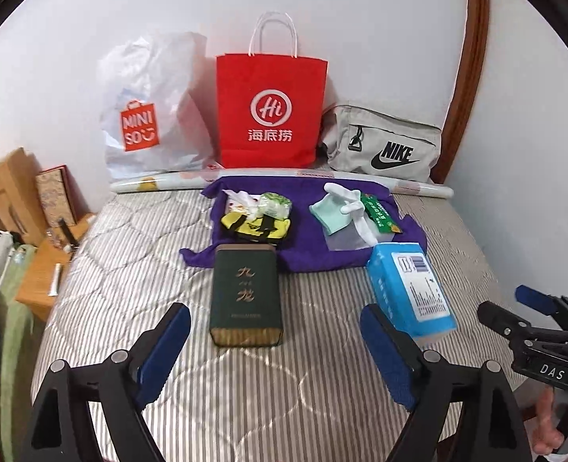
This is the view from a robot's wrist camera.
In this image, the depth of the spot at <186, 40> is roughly 339mm.
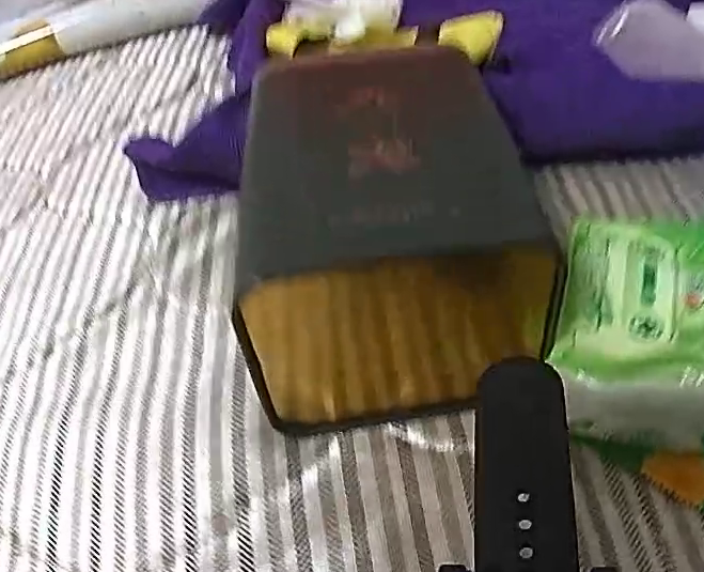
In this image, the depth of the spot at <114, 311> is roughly 240mm.
